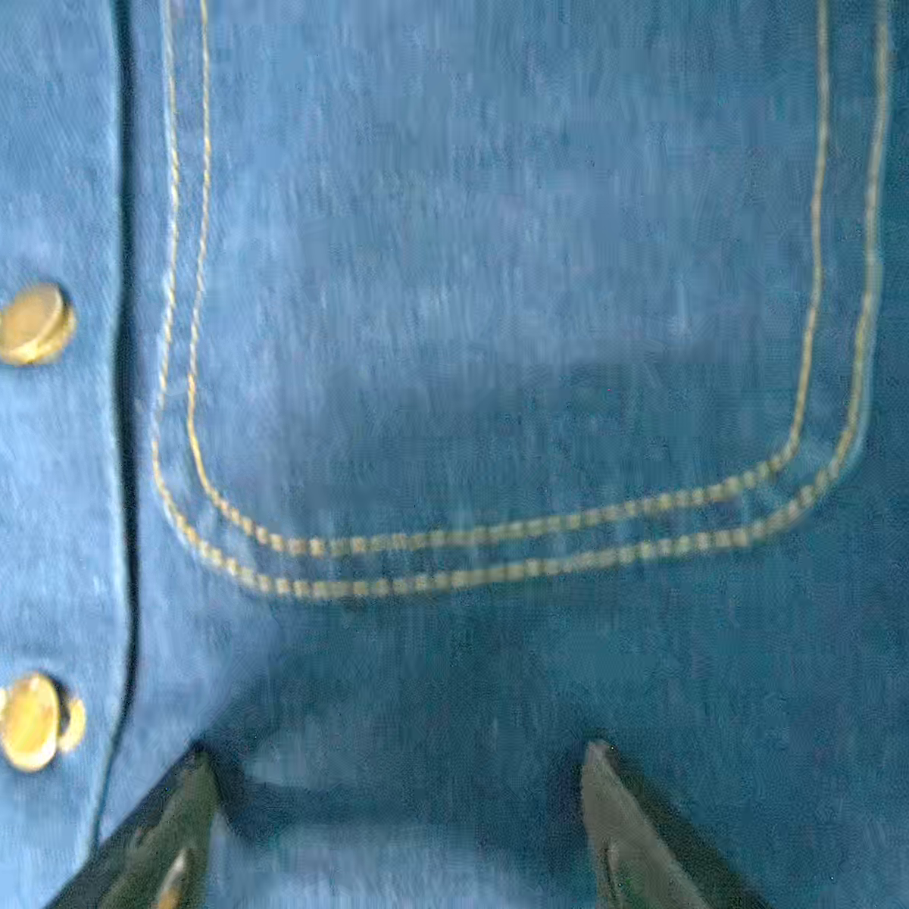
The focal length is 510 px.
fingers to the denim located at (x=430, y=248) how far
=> Around 0.088 m
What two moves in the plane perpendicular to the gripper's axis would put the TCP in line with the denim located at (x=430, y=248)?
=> 0.009 m to the right; 0.079 m up
